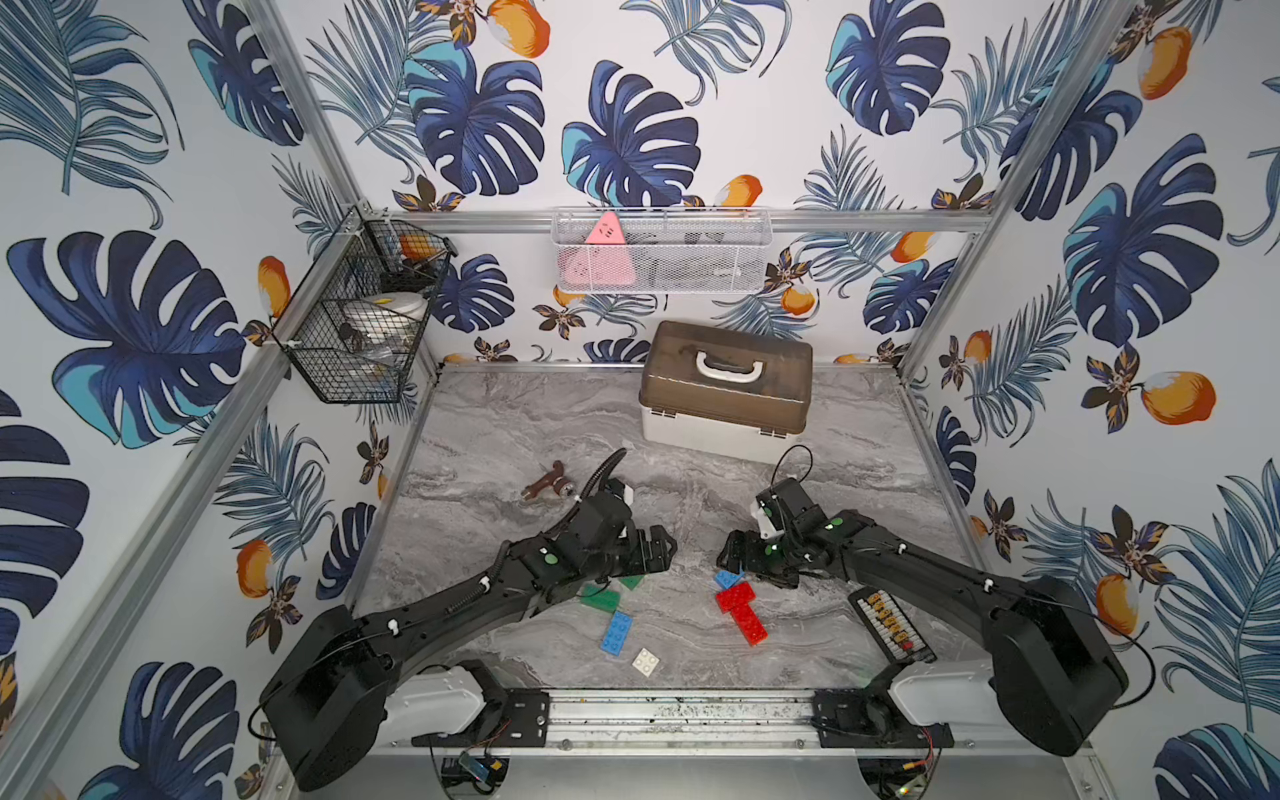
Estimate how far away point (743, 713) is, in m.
0.769
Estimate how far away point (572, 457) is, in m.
1.073
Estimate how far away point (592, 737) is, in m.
0.751
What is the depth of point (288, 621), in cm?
77.4
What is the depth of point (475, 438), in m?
1.109
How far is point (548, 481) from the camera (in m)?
1.013
